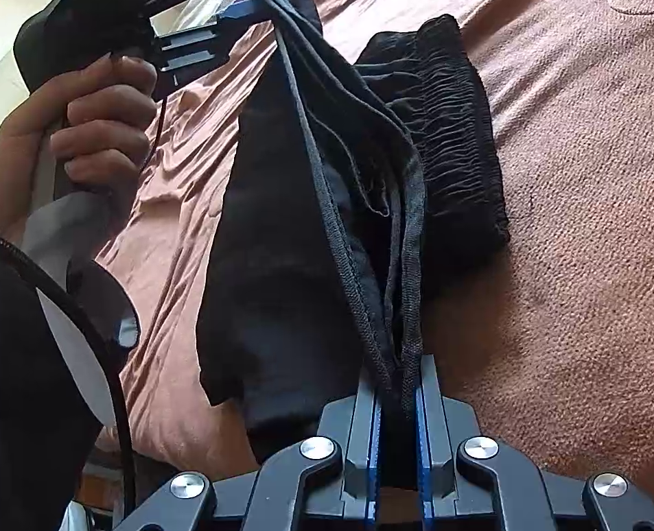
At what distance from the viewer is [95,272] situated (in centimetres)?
15.7

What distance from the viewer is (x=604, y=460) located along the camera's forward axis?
0.117m

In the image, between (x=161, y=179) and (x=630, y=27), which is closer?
(x=630, y=27)

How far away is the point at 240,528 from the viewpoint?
0.064 m

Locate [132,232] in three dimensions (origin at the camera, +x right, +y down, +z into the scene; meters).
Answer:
(-0.320, -0.051, 0.649)

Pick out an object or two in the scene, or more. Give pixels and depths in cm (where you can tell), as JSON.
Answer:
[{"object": "gathered elastic waistband", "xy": [458, 124], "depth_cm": 17.7}, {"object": "thick cable", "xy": [58, 289]}]

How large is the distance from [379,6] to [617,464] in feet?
1.533

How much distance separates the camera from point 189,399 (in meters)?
0.288

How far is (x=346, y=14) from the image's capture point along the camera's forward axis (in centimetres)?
46.6

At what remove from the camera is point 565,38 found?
0.692ft

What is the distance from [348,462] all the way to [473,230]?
0.118 m

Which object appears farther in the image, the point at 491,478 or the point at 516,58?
the point at 516,58

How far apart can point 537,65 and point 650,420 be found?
210 millimetres

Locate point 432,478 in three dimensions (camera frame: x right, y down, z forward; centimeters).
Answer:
(1.8, 4.0, 7.1)

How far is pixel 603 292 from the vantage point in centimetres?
14.0

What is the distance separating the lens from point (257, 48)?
63.2 centimetres

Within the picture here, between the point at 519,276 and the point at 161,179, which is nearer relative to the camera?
the point at 519,276

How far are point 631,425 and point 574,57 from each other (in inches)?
8.04
